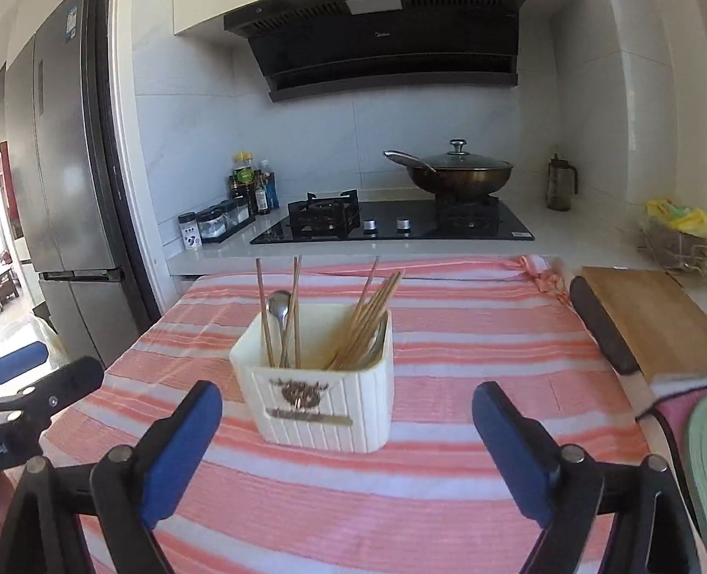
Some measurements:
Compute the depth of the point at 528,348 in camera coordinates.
Relative to the camera, the point at 528,348 sits at a depth of 0.47 m.
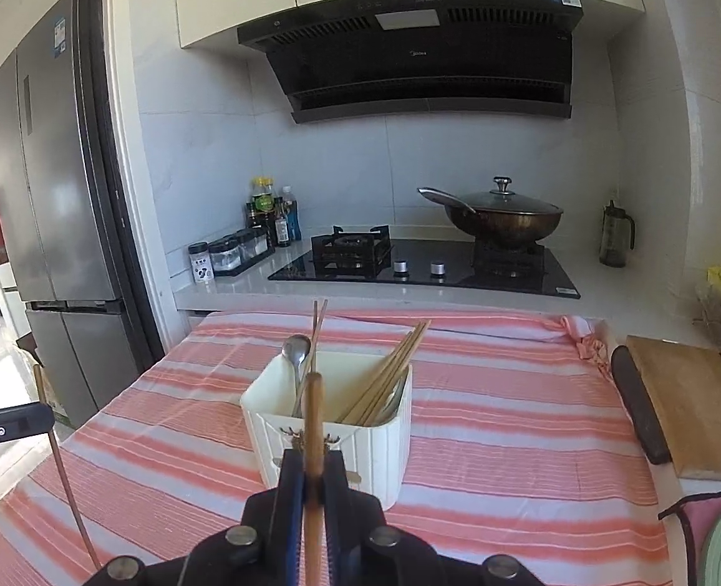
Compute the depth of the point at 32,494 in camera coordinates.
Relative to the camera, the point at 32,494 sits at a depth of 0.34 m.
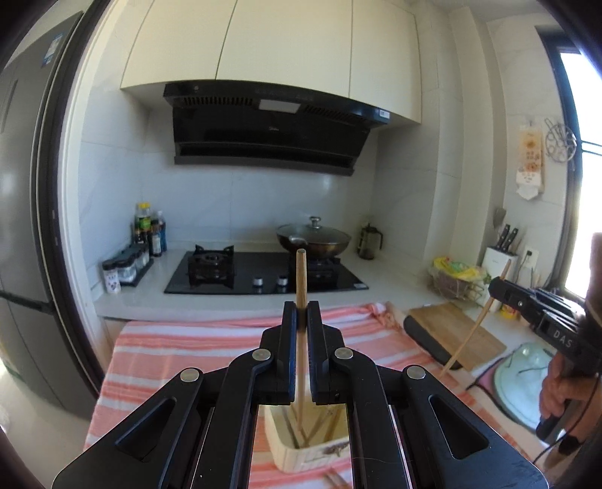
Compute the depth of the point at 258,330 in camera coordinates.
Relative to the camera, the point at 258,330 sits at a depth of 0.63 m.
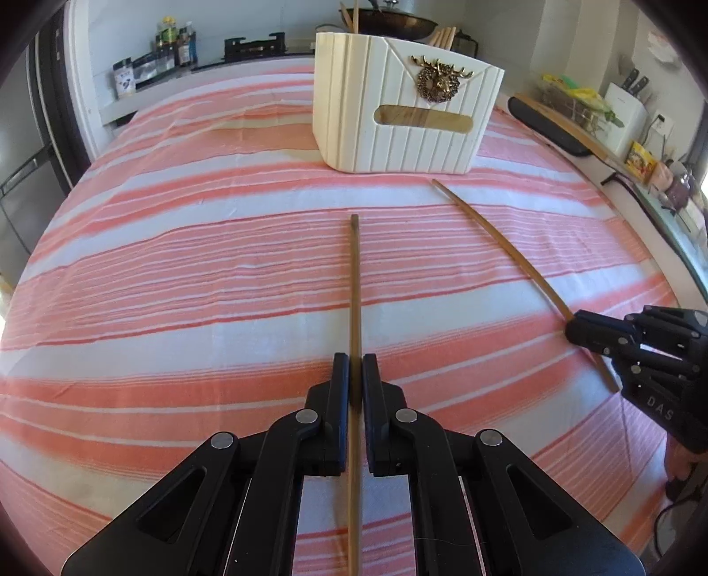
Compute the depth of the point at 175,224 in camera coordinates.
Relative to the camera, the point at 175,224 sits at a depth of 0.17 m.
